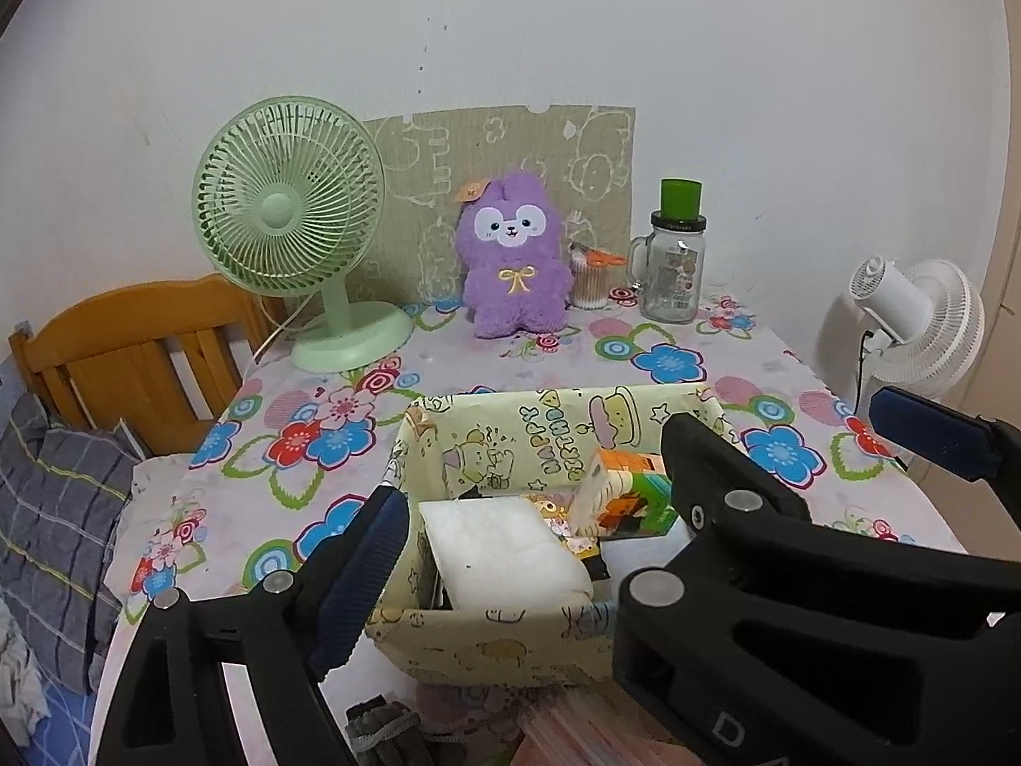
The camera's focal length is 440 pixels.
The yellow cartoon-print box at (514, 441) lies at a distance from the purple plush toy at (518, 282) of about twenty-nine centimetres.
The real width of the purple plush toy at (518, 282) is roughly thirteen centimetres.
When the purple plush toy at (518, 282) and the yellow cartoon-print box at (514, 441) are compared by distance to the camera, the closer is the yellow cartoon-print box.
